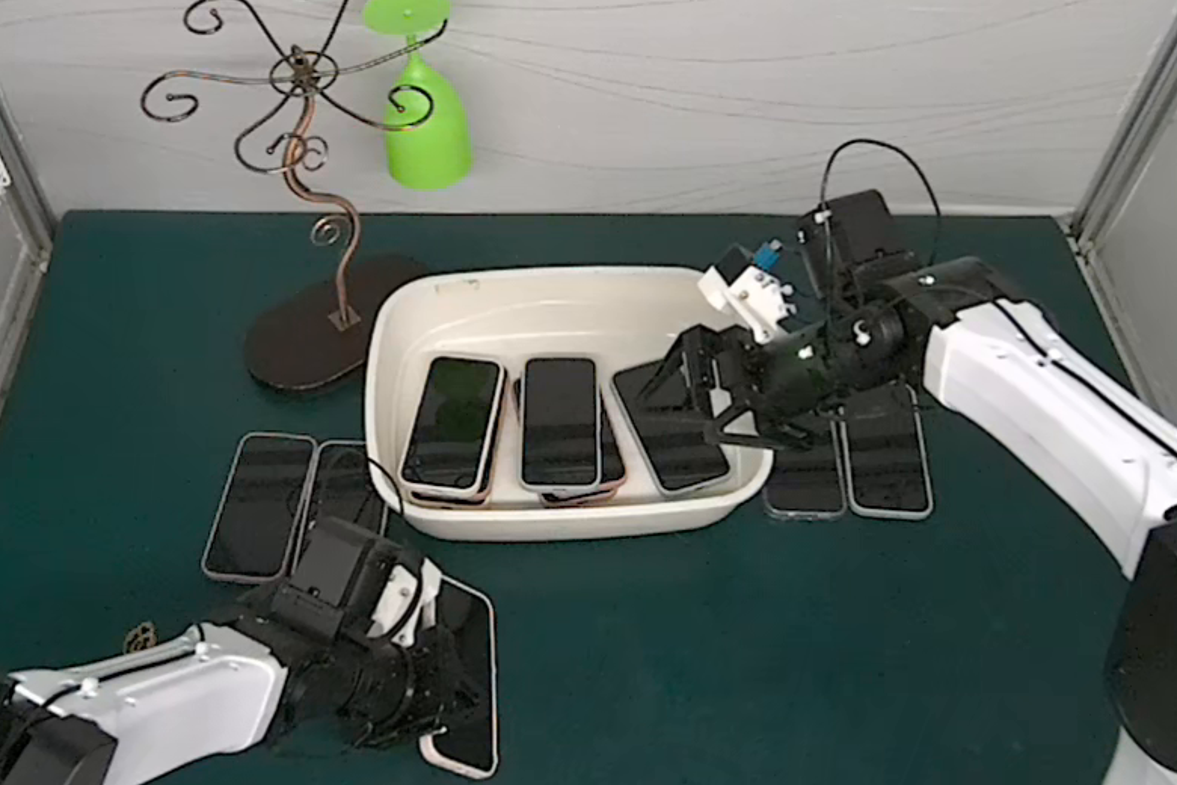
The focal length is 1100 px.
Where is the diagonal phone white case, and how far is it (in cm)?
(886, 474), 100.8 cm
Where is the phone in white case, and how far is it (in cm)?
(791, 489), 101.2 cm
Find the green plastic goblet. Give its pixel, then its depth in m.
(429, 136), 1.017 m
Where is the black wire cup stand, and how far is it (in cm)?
(313, 70), 91.7 cm
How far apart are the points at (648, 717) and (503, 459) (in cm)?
26.5
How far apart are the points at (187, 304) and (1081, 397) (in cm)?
86.5
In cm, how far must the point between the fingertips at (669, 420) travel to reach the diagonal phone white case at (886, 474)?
26.2
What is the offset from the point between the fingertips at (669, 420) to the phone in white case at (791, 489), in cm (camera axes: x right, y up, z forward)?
13.0, -7.5, 14.0
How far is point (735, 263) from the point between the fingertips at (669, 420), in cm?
13.4
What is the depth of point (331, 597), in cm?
72.6
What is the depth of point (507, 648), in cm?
92.2
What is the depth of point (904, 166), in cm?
73.7
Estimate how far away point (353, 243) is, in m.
1.059
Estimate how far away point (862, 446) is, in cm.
105.1
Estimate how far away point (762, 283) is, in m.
0.838
